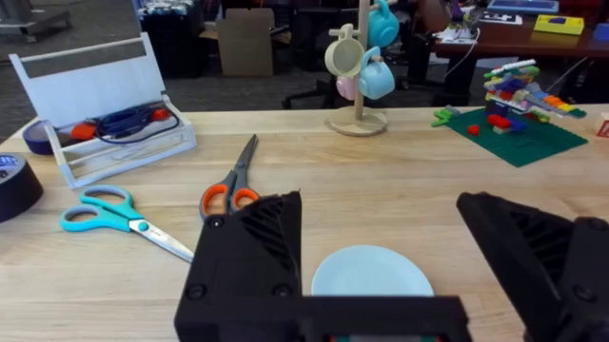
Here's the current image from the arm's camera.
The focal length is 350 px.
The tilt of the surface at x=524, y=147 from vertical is 89°.
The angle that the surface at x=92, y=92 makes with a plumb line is 9°.
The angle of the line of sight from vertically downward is 54°.
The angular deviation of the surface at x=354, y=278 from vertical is 88°.
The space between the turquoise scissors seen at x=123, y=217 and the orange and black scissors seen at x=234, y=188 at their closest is 4 cm.
